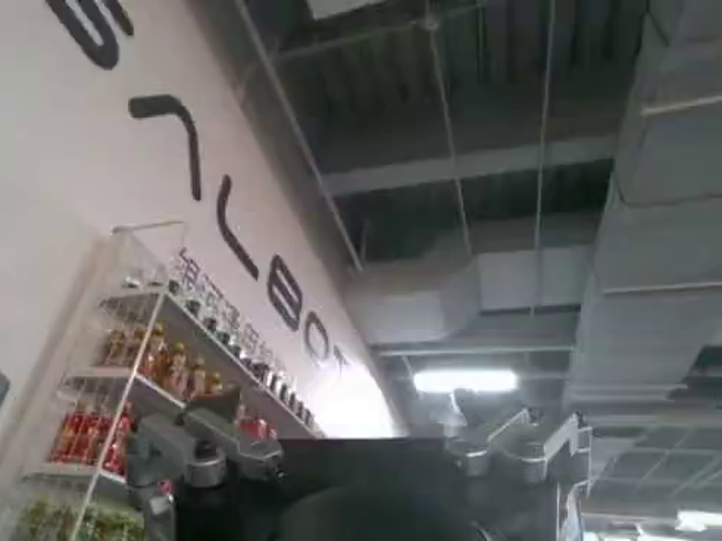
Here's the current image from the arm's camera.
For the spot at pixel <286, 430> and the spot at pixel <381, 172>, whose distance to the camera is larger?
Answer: The spot at pixel <381, 172>.
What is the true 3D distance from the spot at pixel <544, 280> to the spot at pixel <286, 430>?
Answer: 303 centimetres.
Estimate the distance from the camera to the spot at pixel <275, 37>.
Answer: 376 centimetres.
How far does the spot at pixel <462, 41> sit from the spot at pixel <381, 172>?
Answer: 115 centimetres.
